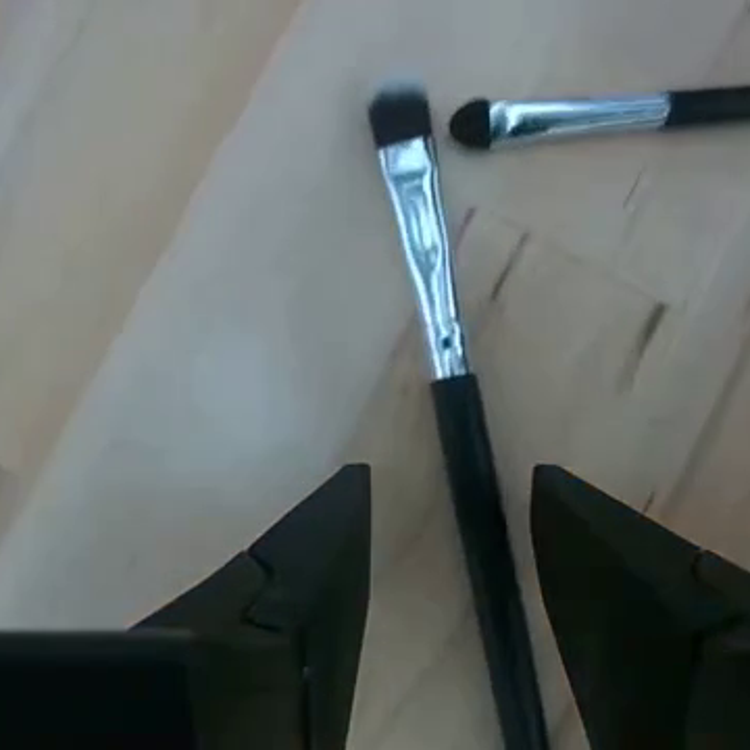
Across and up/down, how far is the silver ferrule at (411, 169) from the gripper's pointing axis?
Left 0.3 in; up 2.0 in.

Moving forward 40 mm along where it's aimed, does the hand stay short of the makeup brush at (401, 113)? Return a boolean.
False

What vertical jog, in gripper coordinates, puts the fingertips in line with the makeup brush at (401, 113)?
Up 2.3 in.

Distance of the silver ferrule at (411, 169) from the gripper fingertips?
Approximately 2.2 in.

